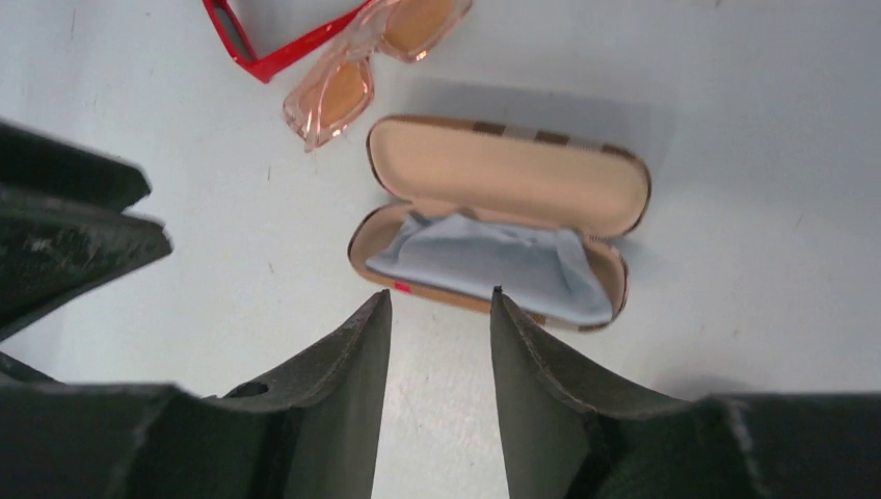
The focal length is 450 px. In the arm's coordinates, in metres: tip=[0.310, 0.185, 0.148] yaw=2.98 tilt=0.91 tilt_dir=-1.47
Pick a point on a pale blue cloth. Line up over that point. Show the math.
Pale blue cloth: at (457, 254)
Spot straight below the gripper: (500, 275)
Error right in the picture ≈ -0.026 m
Error up in the picture ≈ 0.012 m
Picture right, in the arm's axes = (cos(yaw), sin(yaw)) = (cos(2.98), sin(2.98)) = (-0.987, 0.161)
Picture up, in the arm's axes = (-sin(yaw), cos(yaw)) = (-0.161, -0.987)
Move = error right * picture right + error up * picture up = -0.026 * (-0.987, 0.161) + 0.012 * (-0.161, -0.987) = (0.024, -0.016) m
New position = tip + move = (0.310, 0.185) + (0.024, -0.016) = (0.334, 0.169) m
Length of the move = sqrt(0.024^2 + (-0.016)^2) = 0.029 m
Already lined up (within 0.02 m)? 0.029 >= 0.02, so no
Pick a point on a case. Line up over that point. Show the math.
Case: at (503, 174)
Spot straight below the gripper: (500, 275)
Error right in the picture ≈ 0.001 m
Error up in the picture ≈ 0.057 m
Picture right, in the arm's axes = (cos(yaw), sin(yaw)) = (cos(2.98), sin(2.98)) = (-0.987, 0.161)
Picture up, in the arm's axes = (-sin(yaw), cos(yaw)) = (-0.161, -0.987)
Move = error right * picture right + error up * picture up = 0.001 * (-0.987, 0.161) + 0.057 * (-0.161, -0.987) = (-0.010, -0.056) m
New position = tip + move = (0.310, 0.185) + (-0.010, -0.056) = (0.300, 0.129) m
Length of the move = sqrt((-0.010)^2 + (-0.056)^2) = 0.057 m
Already lined up (within 0.02 m)? 0.057 >= 0.02, so no
